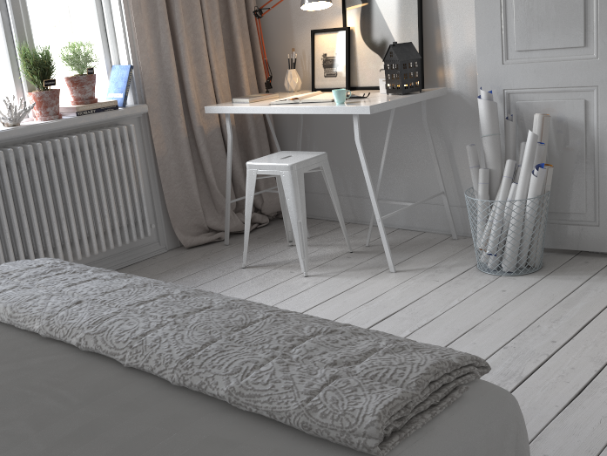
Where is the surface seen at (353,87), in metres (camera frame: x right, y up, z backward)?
(0.27, 0.75, -4.13)

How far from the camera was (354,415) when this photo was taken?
1.15 m

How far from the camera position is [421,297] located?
323 centimetres

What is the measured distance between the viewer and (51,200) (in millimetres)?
3658

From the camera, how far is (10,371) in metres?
1.52

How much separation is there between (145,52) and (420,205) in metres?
1.65

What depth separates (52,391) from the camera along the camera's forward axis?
56.0 inches

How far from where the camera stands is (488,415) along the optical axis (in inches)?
49.4

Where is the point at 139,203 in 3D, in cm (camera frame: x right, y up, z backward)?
(-86, 13, -408)

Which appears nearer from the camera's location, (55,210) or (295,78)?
(55,210)

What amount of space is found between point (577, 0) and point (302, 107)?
1292 mm

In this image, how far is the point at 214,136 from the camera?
4.34 meters

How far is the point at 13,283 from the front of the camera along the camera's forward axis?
1973 mm

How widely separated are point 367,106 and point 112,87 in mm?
1444

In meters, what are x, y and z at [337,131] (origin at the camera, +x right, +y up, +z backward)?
(0.19, 0.55, -4.41)

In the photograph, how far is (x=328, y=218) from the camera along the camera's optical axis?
182 inches

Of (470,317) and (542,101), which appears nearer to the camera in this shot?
(470,317)

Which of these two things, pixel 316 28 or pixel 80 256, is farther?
pixel 316 28

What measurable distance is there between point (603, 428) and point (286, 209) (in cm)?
228

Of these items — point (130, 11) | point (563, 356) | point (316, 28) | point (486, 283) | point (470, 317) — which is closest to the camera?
point (563, 356)

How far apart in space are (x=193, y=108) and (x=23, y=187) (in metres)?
1.02

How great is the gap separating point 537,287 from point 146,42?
2304mm

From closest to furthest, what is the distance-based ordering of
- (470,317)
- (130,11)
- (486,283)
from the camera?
(470,317) < (486,283) < (130,11)
